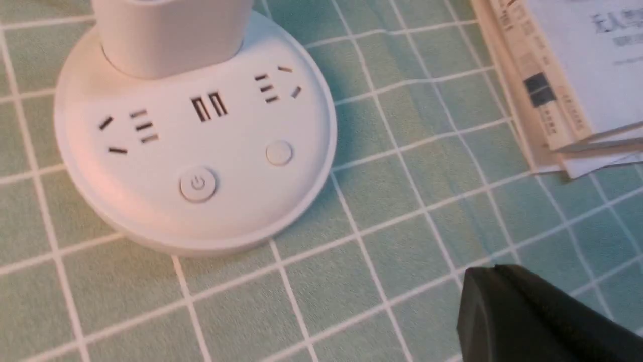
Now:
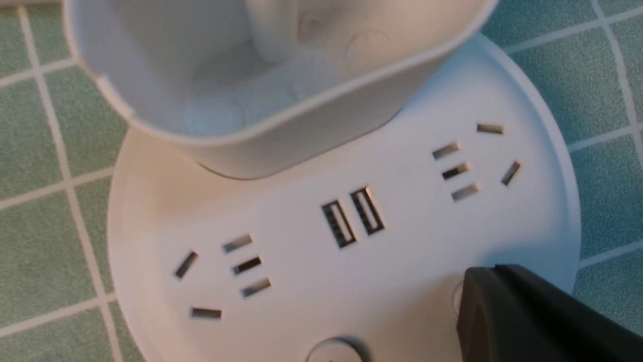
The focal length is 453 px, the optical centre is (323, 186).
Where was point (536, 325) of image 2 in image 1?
on the gripper
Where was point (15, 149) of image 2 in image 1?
out of view
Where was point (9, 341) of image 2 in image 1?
out of view
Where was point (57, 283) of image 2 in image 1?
[3, 154]
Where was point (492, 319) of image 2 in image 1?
on the gripper
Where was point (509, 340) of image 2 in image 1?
on the gripper
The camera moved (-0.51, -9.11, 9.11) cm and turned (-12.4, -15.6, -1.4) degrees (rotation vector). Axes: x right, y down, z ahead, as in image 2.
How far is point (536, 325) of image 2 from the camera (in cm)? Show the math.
In image 1: it moves with the camera, so can't triangulate
Estimated depth: about 8.7 cm
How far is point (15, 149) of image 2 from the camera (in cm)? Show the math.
In image 1: out of view, so can't triangulate
Estimated depth: about 13.4 cm
